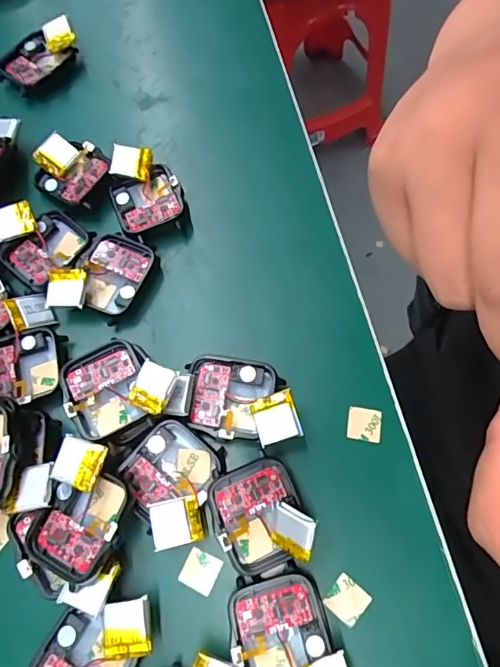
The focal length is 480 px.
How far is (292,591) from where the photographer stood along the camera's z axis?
19.9 cm

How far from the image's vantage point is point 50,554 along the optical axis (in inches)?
7.78

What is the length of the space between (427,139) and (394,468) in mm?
146

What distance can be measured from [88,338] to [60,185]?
0.092 meters

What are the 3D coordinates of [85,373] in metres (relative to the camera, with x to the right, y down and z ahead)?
(-0.077, 0.019, 0.224)

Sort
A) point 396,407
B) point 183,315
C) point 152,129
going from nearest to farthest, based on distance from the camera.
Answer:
point 396,407
point 183,315
point 152,129

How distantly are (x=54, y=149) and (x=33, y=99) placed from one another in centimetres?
5.8

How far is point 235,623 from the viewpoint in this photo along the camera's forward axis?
193 millimetres

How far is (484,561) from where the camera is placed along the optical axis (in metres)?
0.309

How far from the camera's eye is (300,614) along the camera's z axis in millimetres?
195

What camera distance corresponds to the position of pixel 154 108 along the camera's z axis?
304 millimetres

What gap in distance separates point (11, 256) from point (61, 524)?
0.476 feet

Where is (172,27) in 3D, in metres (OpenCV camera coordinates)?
(-0.054, -0.215, 0.338)

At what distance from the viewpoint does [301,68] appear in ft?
4.018

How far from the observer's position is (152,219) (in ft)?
0.863

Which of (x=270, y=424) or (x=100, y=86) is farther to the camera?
(x=100, y=86)

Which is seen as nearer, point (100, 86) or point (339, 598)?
point (339, 598)

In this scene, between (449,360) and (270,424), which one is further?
(449,360)

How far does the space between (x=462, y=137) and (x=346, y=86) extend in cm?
141.2

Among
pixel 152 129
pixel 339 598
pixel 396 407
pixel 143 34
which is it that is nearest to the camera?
pixel 339 598

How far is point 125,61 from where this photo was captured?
0.322 meters

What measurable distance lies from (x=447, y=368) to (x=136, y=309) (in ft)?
0.714

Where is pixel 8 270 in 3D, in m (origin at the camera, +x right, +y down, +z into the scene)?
(-0.130, -0.034, 0.257)
